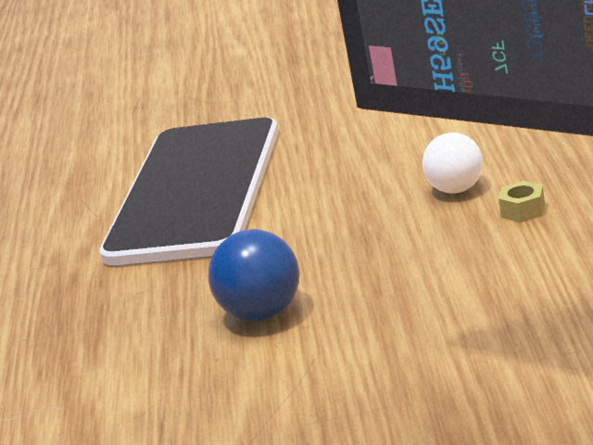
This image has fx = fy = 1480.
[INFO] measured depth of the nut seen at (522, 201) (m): 0.678
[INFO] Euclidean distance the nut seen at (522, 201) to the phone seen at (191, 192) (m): 0.176
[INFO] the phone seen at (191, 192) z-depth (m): 0.759
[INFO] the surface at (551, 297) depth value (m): 0.621
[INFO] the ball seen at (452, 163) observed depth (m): 0.702
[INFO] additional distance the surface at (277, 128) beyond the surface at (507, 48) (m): 0.322
